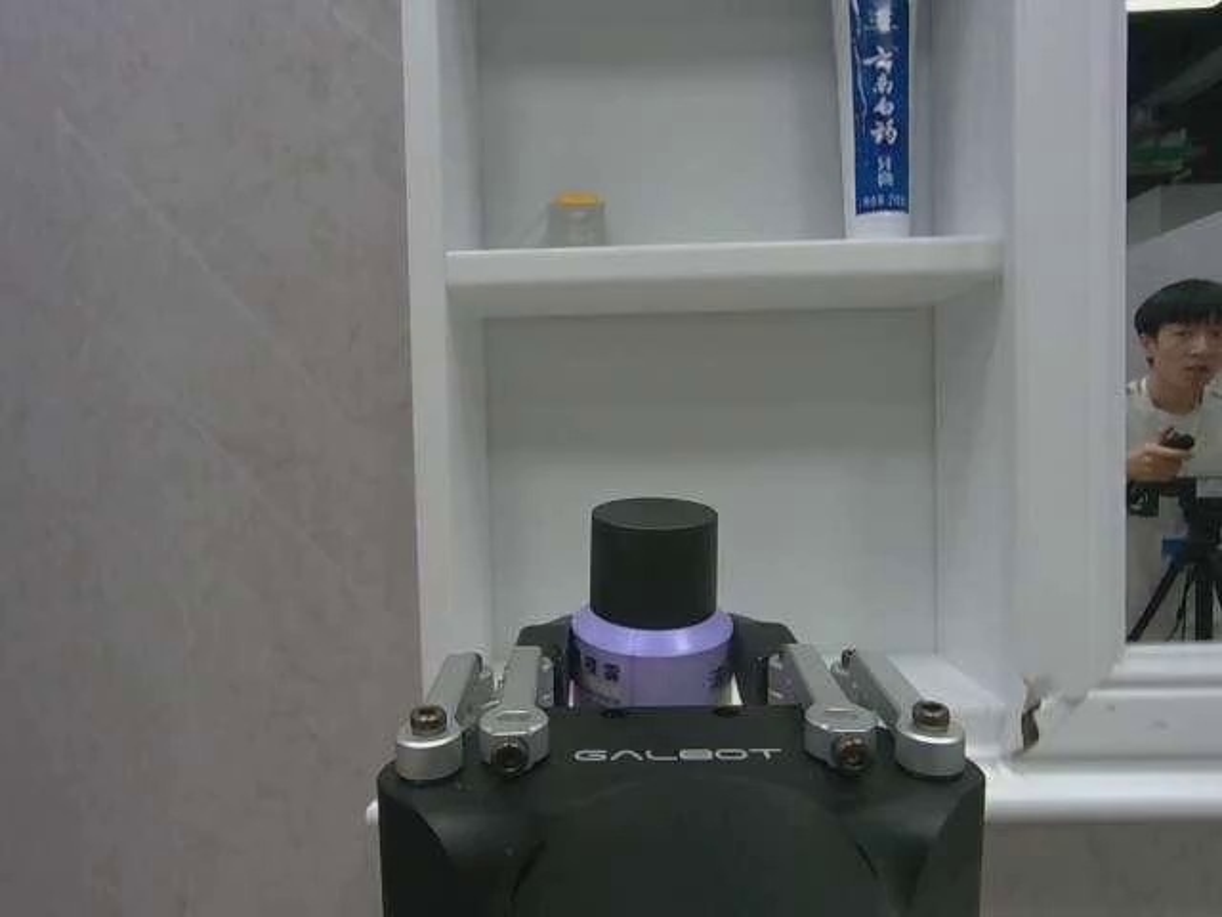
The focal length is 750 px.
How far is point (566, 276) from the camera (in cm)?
35.1
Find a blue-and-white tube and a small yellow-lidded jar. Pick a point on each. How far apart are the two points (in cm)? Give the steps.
Blue-and-white tube: at (877, 113), depth ≈ 38.7 cm
Small yellow-lidded jar: at (577, 218), depth ≈ 40.2 cm
Difference across the image ≈ 16.5 cm
Depth difference = 40.2 - 38.7 = 1.5 cm
Straight-line distance = √(difference across the image² + depth difference²) = √(16.5² + 1.5²) = 16.6 cm
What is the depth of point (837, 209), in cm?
43.3
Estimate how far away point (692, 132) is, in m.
0.433
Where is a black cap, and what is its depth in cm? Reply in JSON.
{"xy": [652, 604], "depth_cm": 19.3}
